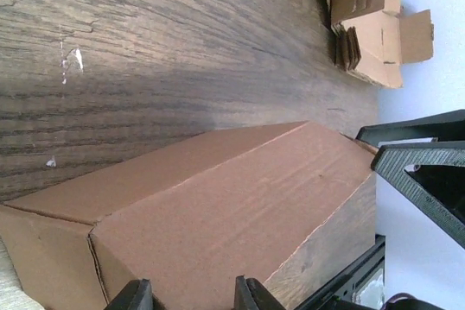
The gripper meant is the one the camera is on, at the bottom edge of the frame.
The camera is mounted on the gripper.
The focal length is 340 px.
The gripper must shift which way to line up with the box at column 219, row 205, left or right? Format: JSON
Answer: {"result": "right"}
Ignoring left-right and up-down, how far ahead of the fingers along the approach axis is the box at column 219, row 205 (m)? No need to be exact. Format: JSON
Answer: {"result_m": 0.04}
